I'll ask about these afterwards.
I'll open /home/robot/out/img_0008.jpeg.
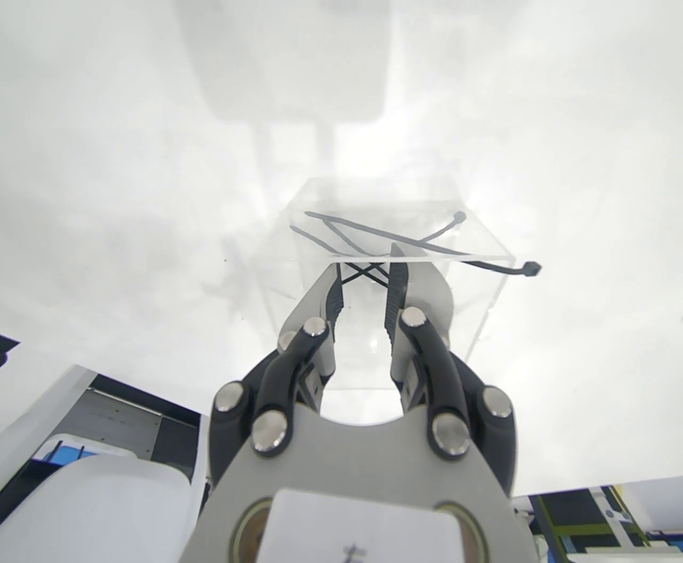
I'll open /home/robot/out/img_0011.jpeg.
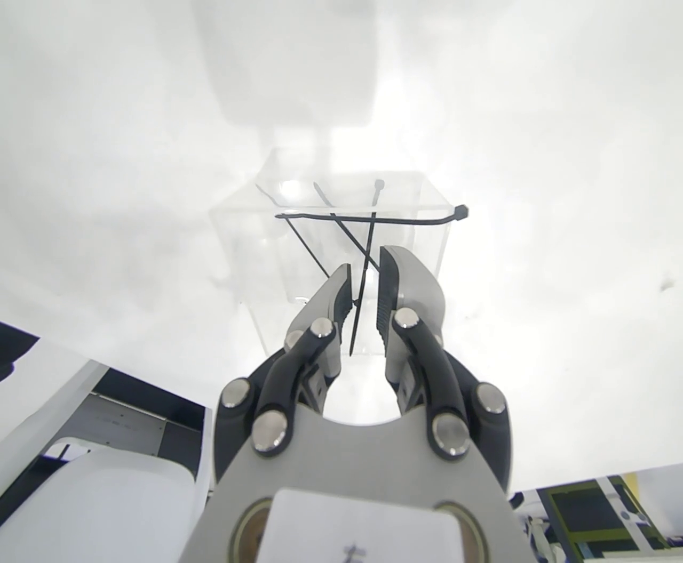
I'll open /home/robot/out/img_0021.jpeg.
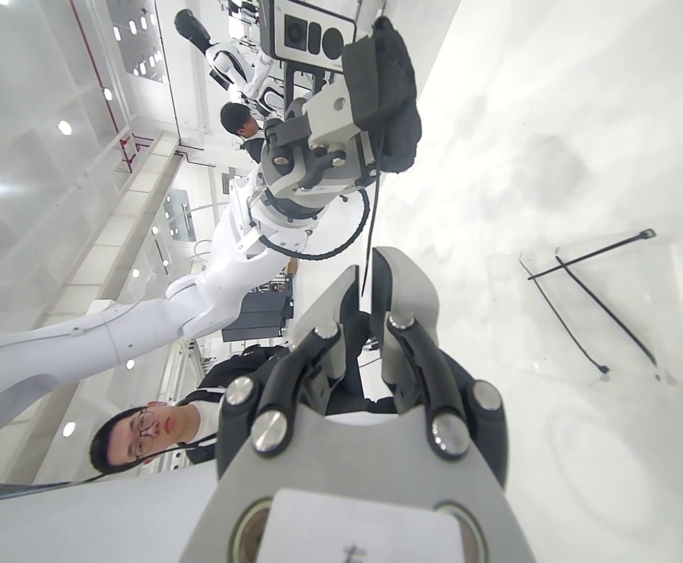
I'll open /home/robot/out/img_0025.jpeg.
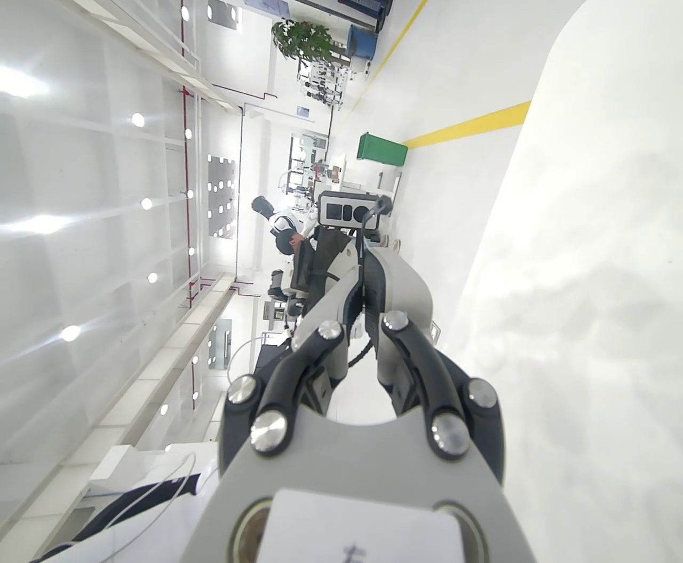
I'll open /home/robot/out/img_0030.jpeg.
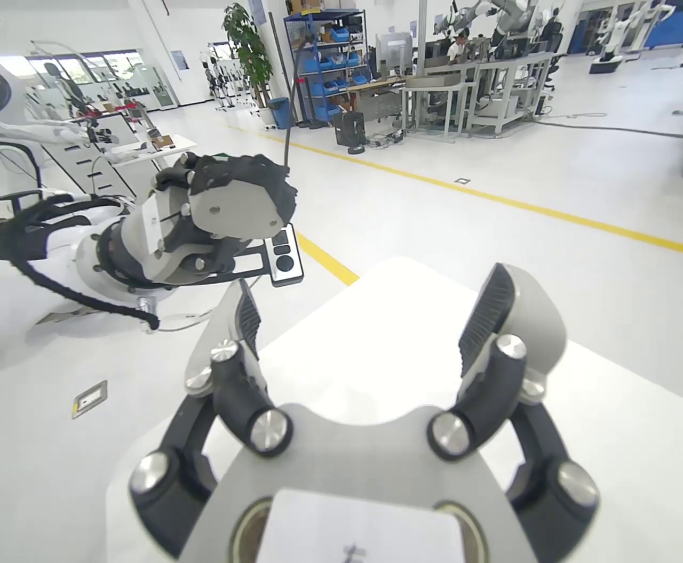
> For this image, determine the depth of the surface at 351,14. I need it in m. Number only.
4.07
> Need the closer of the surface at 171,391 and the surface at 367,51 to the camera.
surface at 171,391
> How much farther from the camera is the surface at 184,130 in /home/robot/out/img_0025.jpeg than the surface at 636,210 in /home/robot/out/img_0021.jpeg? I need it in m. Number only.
6.00
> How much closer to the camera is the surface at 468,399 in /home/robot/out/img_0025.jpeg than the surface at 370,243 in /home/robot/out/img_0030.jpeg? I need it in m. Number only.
1.69
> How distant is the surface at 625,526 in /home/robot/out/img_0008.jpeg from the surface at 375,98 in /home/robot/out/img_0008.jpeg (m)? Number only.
2.20
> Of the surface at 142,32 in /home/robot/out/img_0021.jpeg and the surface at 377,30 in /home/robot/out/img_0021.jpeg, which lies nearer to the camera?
surface at 377,30 in /home/robot/out/img_0021.jpeg
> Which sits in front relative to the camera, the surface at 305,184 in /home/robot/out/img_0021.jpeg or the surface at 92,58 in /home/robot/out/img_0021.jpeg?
surface at 305,184 in /home/robot/out/img_0021.jpeg
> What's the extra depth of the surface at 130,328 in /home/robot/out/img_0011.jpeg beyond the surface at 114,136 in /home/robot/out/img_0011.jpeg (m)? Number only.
0.07
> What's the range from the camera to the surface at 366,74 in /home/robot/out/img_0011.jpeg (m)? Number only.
0.10
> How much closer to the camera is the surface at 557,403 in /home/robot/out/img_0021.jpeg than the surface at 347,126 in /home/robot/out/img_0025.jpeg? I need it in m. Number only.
5.42
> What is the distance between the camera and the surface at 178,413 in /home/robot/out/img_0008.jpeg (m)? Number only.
0.54
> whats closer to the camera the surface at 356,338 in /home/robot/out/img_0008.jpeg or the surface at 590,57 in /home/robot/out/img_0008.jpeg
surface at 590,57 in /home/robot/out/img_0008.jpeg
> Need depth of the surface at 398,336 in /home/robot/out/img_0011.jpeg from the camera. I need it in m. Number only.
0.08
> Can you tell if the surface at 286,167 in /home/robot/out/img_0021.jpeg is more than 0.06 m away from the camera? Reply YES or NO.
YES
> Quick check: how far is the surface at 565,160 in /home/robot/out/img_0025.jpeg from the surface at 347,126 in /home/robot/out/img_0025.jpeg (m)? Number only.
6.22
